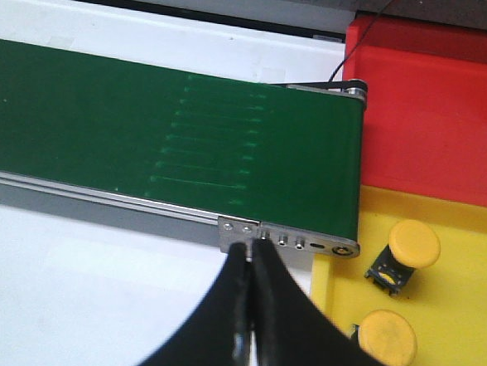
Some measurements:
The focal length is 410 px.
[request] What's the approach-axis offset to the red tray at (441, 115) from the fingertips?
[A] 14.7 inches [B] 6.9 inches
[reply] A
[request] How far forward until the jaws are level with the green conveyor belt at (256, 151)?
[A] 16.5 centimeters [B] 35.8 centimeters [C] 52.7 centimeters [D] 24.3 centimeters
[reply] D
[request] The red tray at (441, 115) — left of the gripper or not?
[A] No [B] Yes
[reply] A
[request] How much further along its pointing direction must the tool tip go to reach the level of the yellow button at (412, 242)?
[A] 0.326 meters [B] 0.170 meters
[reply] B
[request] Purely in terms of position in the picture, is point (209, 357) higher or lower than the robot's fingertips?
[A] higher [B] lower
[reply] B
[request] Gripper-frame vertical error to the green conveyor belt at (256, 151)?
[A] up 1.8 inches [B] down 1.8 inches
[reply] B
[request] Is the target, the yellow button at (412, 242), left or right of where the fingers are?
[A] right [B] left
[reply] A
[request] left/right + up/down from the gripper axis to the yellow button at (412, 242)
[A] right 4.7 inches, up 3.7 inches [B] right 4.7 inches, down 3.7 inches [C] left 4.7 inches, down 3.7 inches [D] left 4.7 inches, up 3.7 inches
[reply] B
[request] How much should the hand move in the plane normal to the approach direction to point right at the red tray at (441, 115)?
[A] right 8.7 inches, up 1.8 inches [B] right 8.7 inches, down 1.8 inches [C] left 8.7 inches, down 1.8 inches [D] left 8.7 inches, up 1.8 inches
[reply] B
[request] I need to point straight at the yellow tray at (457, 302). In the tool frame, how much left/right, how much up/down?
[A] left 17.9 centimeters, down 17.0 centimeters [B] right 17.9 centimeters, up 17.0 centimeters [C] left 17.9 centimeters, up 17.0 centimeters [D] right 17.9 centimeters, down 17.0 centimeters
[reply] D
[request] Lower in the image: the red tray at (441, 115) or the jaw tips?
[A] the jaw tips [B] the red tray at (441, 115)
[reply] A
